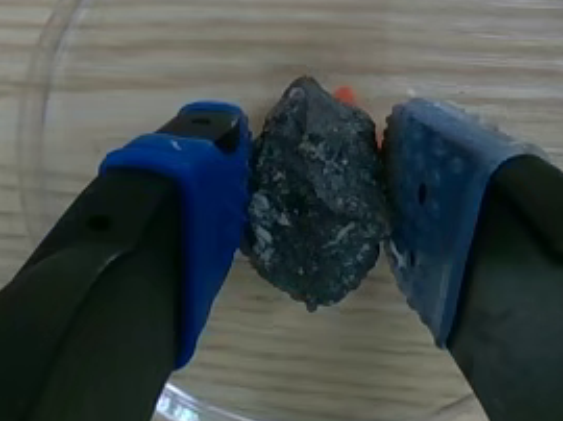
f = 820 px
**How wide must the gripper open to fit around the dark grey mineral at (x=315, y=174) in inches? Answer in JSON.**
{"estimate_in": 0.9}

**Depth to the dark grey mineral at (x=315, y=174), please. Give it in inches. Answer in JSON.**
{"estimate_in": 5.2}

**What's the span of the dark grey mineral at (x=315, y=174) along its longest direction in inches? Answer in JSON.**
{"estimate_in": 1.5}

